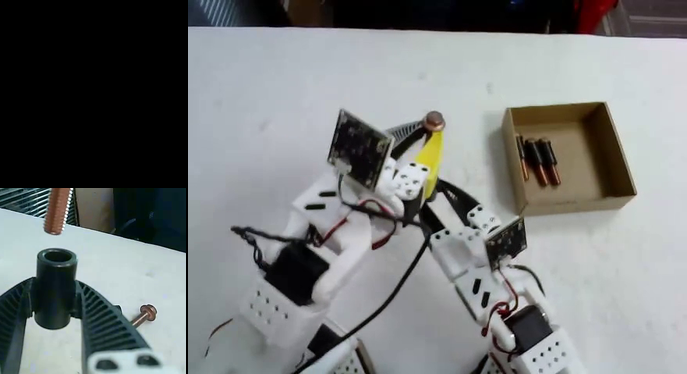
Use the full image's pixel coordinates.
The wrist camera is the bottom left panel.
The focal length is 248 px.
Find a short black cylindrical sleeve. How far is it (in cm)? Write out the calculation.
Position in the image: (56, 287)
Edges: (53, 329), (57, 248)
Apparent size = sqrt((57 - 53)**2 + (329 - 248)**2) = 81 px
Physical size ~ 4.2 cm
Distance from the camera = focal length * physical size / apparent size = 248 * 4.2 / 81 = 12.9 cm
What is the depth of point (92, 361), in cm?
7.6
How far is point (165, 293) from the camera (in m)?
0.361
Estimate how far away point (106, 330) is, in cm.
9.4
